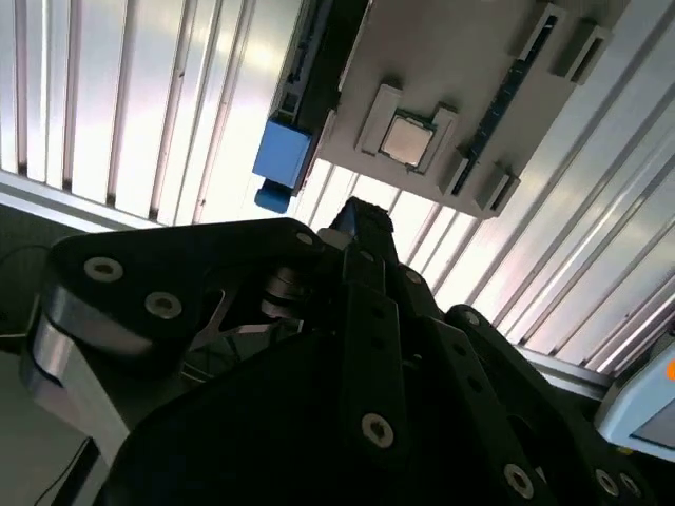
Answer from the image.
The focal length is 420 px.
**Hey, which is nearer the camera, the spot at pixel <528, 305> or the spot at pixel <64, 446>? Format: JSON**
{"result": "spot at pixel <528, 305>"}

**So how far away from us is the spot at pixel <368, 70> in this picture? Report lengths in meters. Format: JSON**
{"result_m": 0.309}

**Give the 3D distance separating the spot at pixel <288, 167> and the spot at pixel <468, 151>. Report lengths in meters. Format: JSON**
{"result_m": 0.191}

